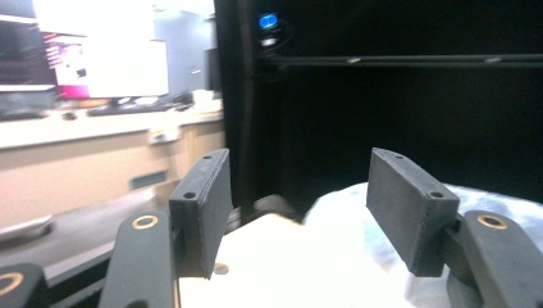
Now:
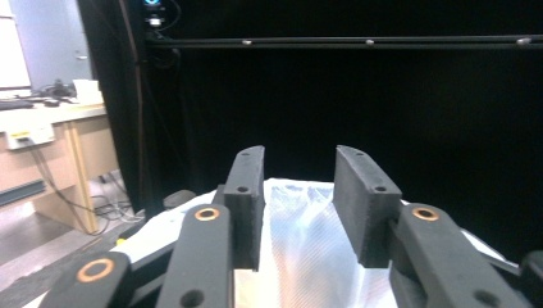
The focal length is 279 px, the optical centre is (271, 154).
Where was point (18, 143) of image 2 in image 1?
[155, 138]
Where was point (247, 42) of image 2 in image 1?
[354, 61]
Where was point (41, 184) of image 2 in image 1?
[165, 173]
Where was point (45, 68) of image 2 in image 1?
[168, 80]
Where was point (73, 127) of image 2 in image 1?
[194, 129]
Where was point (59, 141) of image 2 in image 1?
[182, 140]
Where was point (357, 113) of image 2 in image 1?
[470, 135]
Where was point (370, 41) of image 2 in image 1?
[490, 60]
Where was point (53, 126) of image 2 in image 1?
[180, 127]
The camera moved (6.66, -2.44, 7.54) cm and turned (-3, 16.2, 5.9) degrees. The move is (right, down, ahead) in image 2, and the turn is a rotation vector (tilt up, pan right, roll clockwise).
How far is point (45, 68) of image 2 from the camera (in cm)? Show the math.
Match in image 1: (168, 80)
Lens distortion: small
Corrected for the turn = (168, 80) rotated by (3, -16.2, -5.9) degrees = (52, 67)
Shift in x = 52 − 45 = 7 px, too small to triangulate
Estimated depth ≈ 357.8 cm
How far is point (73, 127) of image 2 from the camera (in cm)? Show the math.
Match in image 1: (194, 129)
Lens distortion: small
Corrected for the turn = (194, 129) rotated by (3, -16.2, -5.9) degrees = (95, 123)
Shift in x = 95 − 73 = 22 px
Pixels from centre = 95 − 271 = -176 px
Depth = (focal length × move right − pixels from centre × move ahead) ÷ shift = (279 × 6.66 − (-176) × 7.54) ÷ 22 = (1858.14 − (-1327.04)) ÷ 22 = 3185.18 ÷ 22 = 144.8 cm
